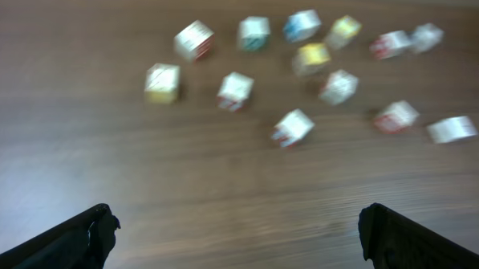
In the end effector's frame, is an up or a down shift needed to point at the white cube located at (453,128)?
down
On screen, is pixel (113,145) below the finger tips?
no
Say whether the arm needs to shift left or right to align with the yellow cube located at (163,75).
left
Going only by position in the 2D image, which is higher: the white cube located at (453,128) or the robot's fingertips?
the white cube located at (453,128)
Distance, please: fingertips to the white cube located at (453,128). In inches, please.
16.2
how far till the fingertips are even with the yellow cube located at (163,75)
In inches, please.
9.0
